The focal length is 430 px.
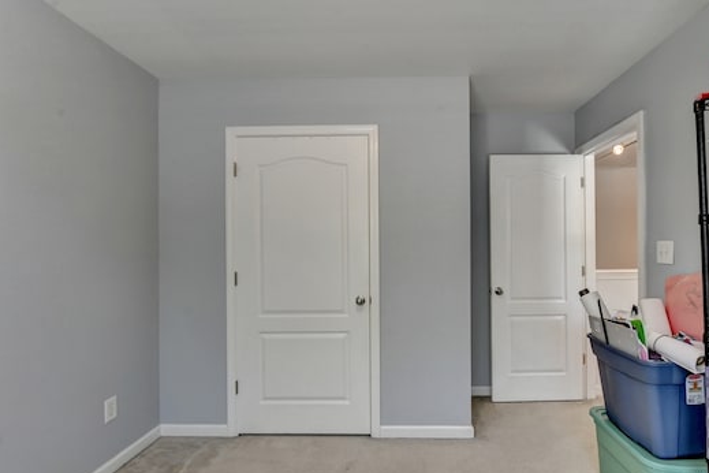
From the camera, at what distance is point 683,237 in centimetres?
213

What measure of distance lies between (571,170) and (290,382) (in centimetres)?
270

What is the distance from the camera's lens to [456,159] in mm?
2801

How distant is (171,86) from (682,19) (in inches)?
117

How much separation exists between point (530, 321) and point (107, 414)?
2981 mm

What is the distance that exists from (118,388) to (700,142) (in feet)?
9.97

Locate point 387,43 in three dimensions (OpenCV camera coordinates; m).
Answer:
(0.18, -1.06, 2.39)

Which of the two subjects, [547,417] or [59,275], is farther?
[547,417]

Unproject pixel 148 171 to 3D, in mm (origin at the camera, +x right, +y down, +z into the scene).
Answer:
(-1323, -415, 2830)

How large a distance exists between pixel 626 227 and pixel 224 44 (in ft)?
13.0

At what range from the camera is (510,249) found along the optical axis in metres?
3.44

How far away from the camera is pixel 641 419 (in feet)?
5.96

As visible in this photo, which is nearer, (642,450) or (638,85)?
(642,450)

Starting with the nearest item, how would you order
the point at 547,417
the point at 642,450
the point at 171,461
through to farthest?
the point at 642,450 < the point at 171,461 < the point at 547,417

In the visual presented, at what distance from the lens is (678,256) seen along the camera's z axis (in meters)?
2.16

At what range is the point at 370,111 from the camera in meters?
2.86

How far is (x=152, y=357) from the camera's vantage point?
283 cm

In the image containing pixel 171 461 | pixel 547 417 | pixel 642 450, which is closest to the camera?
pixel 642 450

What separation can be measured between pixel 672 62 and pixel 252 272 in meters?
2.71

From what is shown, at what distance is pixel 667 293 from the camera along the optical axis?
2.10 meters

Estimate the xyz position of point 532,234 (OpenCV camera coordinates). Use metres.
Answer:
(1.43, -0.02, 3.43)

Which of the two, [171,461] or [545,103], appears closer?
[171,461]

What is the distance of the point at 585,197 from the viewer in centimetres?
340
